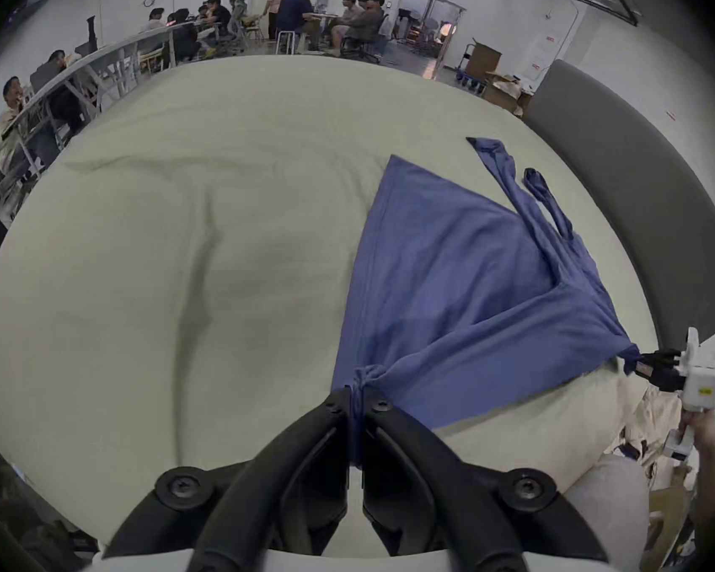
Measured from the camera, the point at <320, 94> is 45.7 cm away.
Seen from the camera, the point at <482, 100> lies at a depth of 92.1 cm.
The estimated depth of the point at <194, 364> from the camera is 16.3 cm.
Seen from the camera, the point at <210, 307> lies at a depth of 18.8 cm.
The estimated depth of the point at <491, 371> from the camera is 19.7 cm.
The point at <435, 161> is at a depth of 38.8 cm.
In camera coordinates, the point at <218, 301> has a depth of 19.2 cm.
